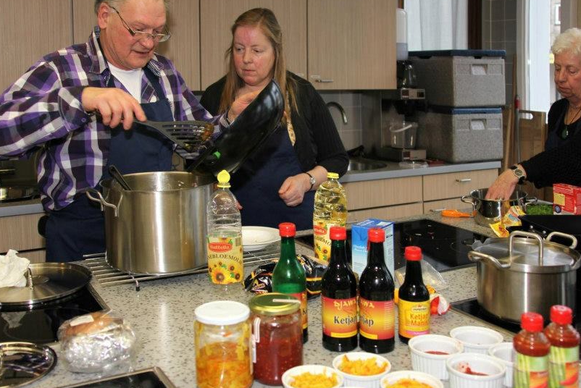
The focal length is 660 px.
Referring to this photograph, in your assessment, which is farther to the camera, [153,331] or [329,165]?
[329,165]

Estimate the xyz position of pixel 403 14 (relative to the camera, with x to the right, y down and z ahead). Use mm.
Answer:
(642, -1026, 3725)

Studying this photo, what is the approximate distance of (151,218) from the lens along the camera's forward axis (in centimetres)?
141

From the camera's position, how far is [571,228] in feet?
5.32

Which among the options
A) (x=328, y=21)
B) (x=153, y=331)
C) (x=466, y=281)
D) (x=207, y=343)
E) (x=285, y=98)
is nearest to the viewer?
(x=207, y=343)

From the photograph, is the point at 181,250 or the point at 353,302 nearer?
the point at 353,302

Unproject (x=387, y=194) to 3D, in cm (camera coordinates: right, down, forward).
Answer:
(51, 0, 343)

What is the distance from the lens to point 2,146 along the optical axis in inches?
64.6

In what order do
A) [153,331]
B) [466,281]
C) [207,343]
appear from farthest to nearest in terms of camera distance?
[466,281] → [153,331] → [207,343]

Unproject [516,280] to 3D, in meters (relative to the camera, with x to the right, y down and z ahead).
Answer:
(0.42, 0.16, 1.20)

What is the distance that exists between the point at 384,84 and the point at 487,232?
180 centimetres

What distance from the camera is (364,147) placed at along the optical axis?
13.0 feet

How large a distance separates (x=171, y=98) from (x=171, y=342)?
102 centimetres

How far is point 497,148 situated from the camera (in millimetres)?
3742

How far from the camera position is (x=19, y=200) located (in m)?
2.64

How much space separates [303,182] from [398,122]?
5.30ft

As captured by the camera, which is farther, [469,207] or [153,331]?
[469,207]

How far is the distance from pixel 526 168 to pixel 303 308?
1581 mm

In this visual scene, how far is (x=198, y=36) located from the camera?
3062 mm

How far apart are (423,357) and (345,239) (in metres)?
0.23

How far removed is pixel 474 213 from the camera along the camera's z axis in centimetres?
213

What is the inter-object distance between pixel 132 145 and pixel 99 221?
9.3 inches

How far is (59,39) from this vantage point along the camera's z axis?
9.07 feet
